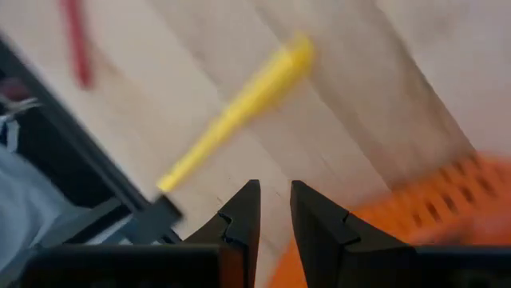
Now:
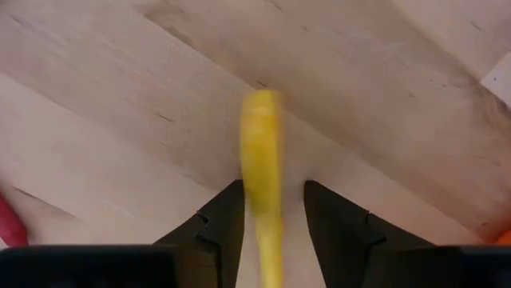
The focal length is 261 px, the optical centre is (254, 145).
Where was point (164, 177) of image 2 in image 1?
[196, 66]
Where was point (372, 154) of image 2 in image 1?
[328, 92]
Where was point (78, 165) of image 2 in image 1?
[150, 42]
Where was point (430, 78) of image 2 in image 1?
[377, 49]
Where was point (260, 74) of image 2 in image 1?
[273, 15]
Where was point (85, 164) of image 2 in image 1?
[154, 43]
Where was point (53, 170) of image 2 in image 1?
[136, 41]
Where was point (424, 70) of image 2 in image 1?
[374, 43]
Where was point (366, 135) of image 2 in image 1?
[327, 77]
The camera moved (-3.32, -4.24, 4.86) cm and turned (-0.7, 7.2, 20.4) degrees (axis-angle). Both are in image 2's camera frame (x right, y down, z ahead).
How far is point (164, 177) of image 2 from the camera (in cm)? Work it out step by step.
In image 1: (196, 66)
Lens distortion: small
Without the rotation = (196, 66) rotated by (0.7, -7.2, -20.4) degrees = (135, 91)
Disparity in y = 91 - 177 = -86 px
Pixels from centre = 91 - 145 = -54 px
Depth = (focal length * move down - pixels from centre * move ahead) / disparity = (261 * (-4.24) - (-54) * 4.86) / (-86) = (-1106.64 - (-262.44)) / (-86) = -844.2 / (-86) = 9.8 cm
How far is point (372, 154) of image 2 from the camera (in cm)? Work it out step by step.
In image 1: (328, 92)
Lens distortion: small
Without the rotation = (328, 92) rotated by (0.7, -7.2, -20.4) degrees = (271, 74)
Disparity in x = 271 - 372 = -101 px
Pixels from centre = 271 - 254 = 17 px
Depth = (focal length * move right - pixels from centre * move ahead) / disparity = (261 * (-3.32) - 17 * 4.86) / (-101) = (-866.52 - 82.62) / (-101) = -949.14 / (-101) = 9.4 cm
